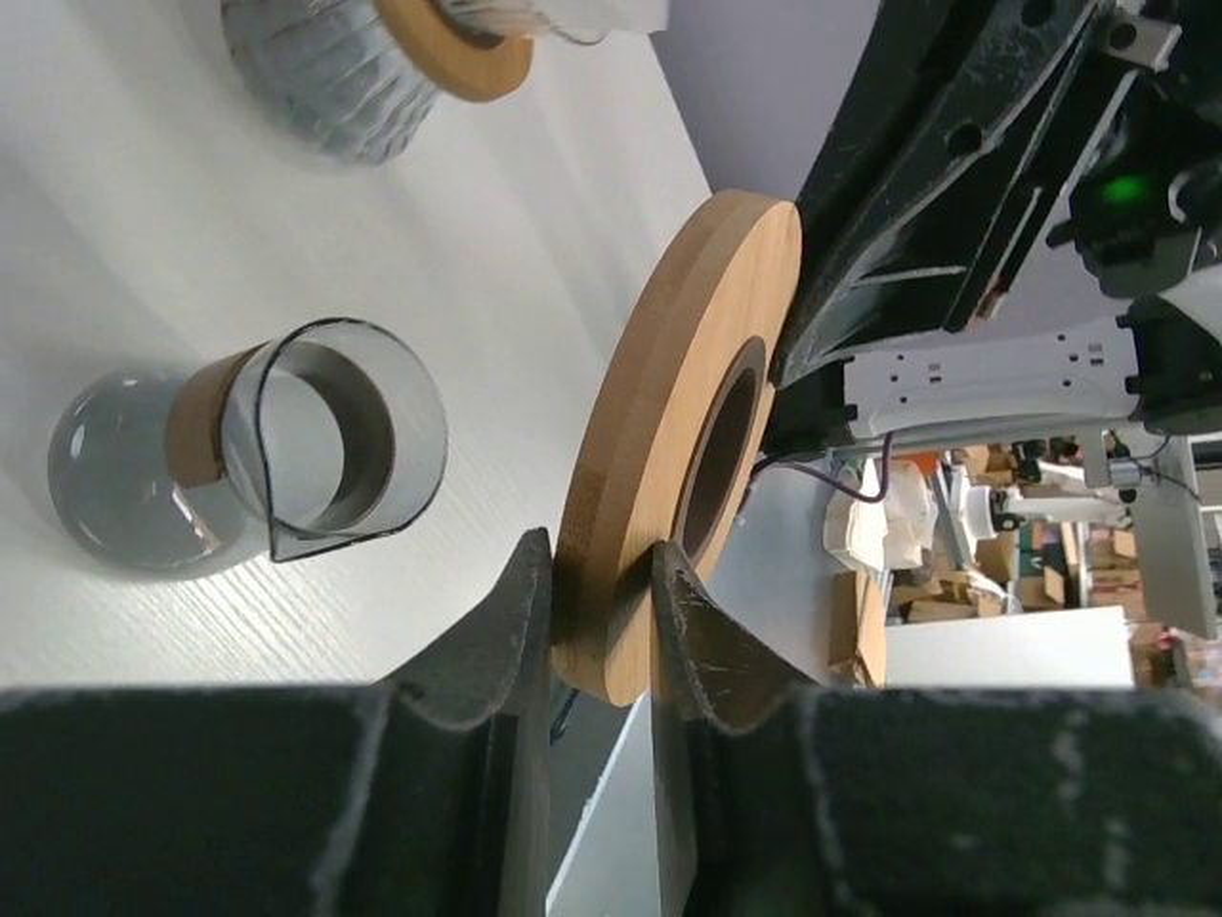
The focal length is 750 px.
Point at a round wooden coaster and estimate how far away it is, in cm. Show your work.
Location: (684, 396)
Edge pixels: (588, 690), (753, 196)
Size in the image = sqrt((753 - 588)**2 + (690 - 196)**2) = 521 px
Physical size ~ 10.1 cm
Depth = focal length * physical size / size in the image = 750 * 10.1 / 521 = 14.5 cm
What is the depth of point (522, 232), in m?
0.518
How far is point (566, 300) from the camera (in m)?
0.549
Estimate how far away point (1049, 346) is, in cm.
52.7
